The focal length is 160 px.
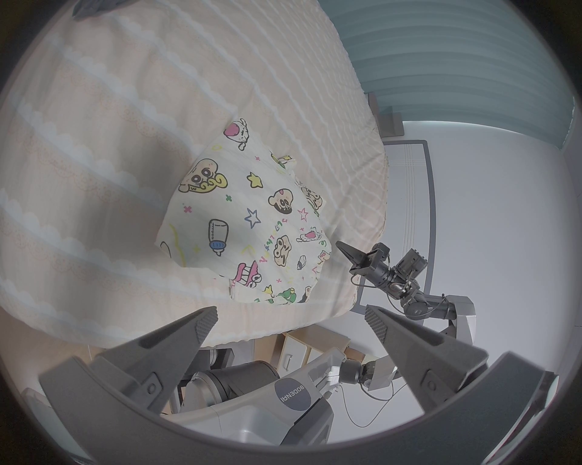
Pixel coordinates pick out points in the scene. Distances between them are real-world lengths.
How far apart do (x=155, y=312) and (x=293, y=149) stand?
348 mm

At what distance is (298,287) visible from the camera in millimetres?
284

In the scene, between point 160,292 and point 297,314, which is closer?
point 160,292

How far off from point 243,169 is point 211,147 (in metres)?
0.045

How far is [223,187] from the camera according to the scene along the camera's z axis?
0.498ft

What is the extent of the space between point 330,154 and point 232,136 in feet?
1.125

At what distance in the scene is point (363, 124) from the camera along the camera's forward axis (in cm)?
75.1

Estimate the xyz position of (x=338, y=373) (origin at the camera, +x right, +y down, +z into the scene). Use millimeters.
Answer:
(150, 445, 380)

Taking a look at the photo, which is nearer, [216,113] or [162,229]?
[162,229]

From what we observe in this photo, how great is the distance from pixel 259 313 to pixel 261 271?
121 mm

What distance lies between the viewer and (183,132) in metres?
0.139

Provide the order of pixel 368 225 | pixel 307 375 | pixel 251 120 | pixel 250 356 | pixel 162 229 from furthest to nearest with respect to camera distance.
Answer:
pixel 368 225
pixel 250 356
pixel 307 375
pixel 251 120
pixel 162 229

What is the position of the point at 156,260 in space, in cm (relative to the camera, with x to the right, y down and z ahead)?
(-14.2, 3.0, 13.4)

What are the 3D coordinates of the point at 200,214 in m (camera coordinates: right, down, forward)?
(-0.084, -0.017, 0.134)

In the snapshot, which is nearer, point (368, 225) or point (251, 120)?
point (251, 120)

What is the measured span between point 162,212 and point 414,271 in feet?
1.517

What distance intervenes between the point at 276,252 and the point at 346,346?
3.553 feet

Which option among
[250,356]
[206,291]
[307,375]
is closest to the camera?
[206,291]

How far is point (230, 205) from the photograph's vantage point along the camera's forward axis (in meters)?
0.158

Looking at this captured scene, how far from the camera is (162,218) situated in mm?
138

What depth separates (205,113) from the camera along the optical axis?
15.4 cm

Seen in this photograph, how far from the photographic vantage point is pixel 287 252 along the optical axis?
259 millimetres

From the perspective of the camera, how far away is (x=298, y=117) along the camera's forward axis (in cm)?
29.6
